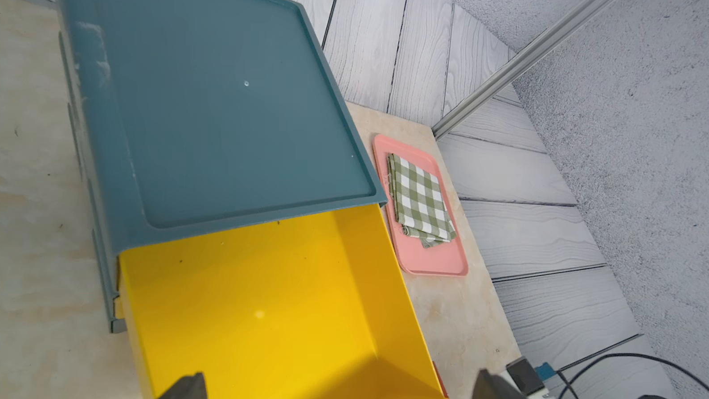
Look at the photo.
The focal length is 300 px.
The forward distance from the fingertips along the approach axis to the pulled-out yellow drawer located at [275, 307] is 11.5 centimeters.
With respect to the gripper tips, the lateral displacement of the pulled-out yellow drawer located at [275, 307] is 4.3 centimeters left.
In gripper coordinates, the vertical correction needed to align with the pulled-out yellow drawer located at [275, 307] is 7.9 centimeters down.
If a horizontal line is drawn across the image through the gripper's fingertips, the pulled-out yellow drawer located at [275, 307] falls above it.
